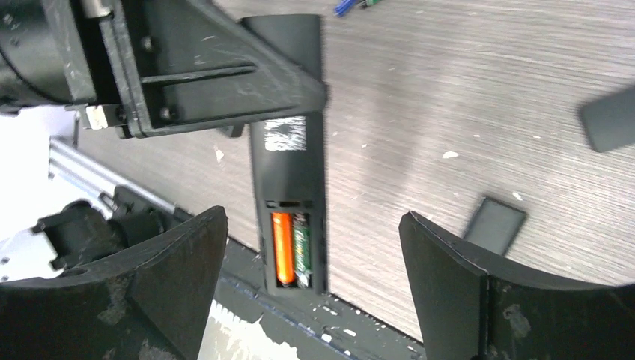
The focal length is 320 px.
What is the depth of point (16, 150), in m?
0.580
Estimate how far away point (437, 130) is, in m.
0.298
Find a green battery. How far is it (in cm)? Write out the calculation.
Location: (300, 220)
Endpoints: (300, 213), (303, 286)
Apparent size = sqrt((303 - 300)**2 + (286 - 213)**2) = 73 px
Actual size ~ 4.3 cm
Depth = focal length * actual size / apparent size = 320 * 4.3 / 73 = 18.8 cm
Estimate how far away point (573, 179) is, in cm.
25.7
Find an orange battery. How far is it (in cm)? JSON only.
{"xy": [283, 238], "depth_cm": 17.7}
